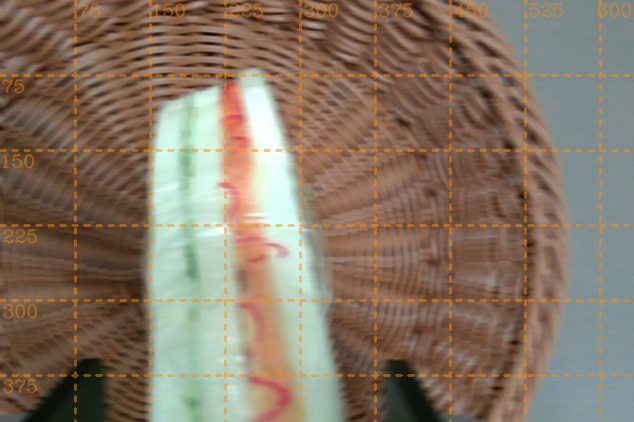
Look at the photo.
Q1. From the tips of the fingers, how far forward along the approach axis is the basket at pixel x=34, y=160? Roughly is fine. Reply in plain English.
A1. About 6 centimeters along the axis.

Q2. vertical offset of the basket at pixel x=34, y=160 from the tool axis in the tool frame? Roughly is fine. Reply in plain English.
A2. 7 centimeters up in the wrist view.

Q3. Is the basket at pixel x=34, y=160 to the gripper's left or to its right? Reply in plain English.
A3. Left, judging by the image.

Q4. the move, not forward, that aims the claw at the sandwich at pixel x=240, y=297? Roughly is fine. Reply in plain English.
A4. Shift 0 centimeters to the left and 3 centimeters up.

